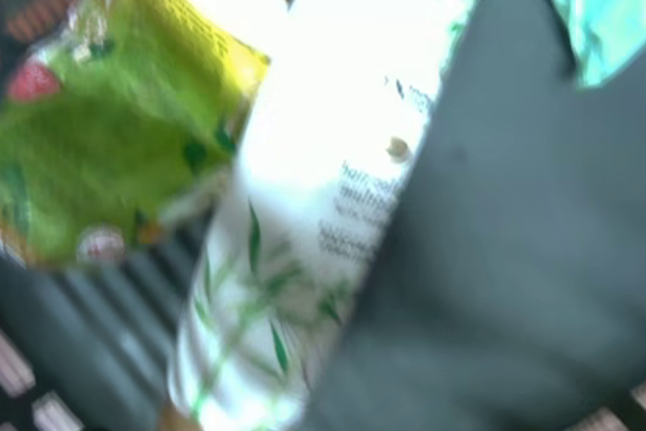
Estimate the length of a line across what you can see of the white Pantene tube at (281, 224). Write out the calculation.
Physical span ≈ 5.0 cm
Edge pixels: (221, 202), (372, 258)
Span in the image = √((372 − 221)² + (258 − 202)²) = 161 px
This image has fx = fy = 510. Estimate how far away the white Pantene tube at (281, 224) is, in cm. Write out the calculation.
Distance = focal length × physical span ÷ span in the image = 510 × 5.0 ÷ 161 = 15.8 cm
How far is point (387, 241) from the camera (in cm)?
20.3
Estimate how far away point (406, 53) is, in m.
0.148
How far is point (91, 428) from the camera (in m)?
0.203
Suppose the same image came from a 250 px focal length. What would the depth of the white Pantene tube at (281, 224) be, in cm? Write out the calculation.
Distance = focal length × physical span ÷ span in the image = 250 × 5.0 ÷ 161 = 7.8 cm
